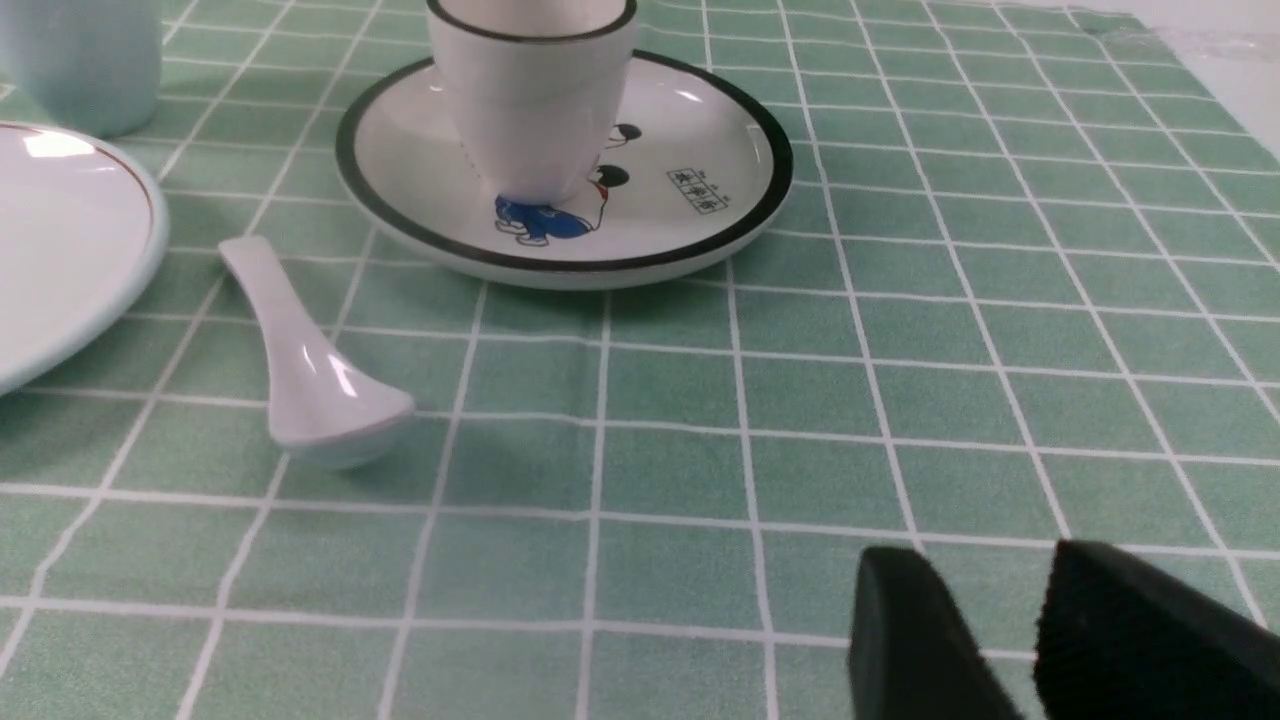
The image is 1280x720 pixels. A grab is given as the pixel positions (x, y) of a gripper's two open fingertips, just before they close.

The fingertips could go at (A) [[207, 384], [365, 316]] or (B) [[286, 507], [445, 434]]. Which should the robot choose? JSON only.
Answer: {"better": "A", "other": "slips"}

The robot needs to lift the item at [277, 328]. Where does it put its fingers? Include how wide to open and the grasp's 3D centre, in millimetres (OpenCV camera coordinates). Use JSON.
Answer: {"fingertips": [[229, 382], [356, 334]], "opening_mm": 44, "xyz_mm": [-123, -6, 308]}

